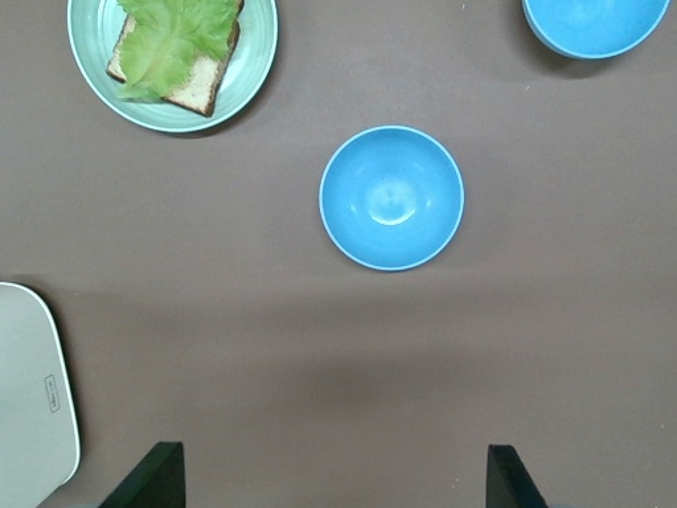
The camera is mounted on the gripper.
Q: Tell me the distance from the viewpoint to the spot at pixel [643, 115].
1. 498 millimetres
2. 2368 millimetres
3. 1086 millimetres
A: 1
Q: What depth does the camera see the spot at pixel [212, 385] at?
1. 149 millimetres
2. 289 millimetres
3. 76 millimetres
4. 564 millimetres
A: 4
Q: What is the distance between the camera and the spot at pixel [37, 150]?
1. 543 millimetres
2. 5043 millimetres
3. 1141 millimetres
4. 2399 millimetres
A: 1
Q: Is the spot at pixel [123, 445] nearer to the point the photo was taken from than the spot at pixel [366, 167]?
1. No
2. Yes
A: 1
Q: distance from camera to the spot at pixel [225, 413]?
1. 273 millimetres
2. 567 millimetres
3. 393 millimetres
A: 2
